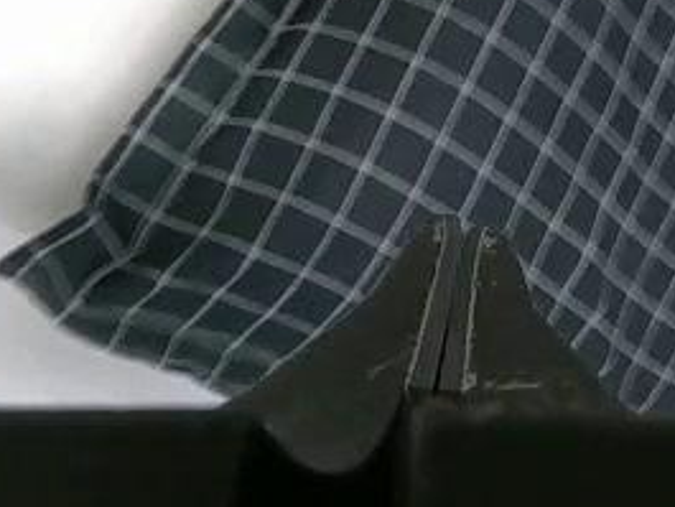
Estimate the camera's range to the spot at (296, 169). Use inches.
11.1
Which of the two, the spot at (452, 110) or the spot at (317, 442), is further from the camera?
spot at (452, 110)
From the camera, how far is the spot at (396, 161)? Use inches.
11.2
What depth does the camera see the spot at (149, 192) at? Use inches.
11.2
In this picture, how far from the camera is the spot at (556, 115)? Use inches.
12.1
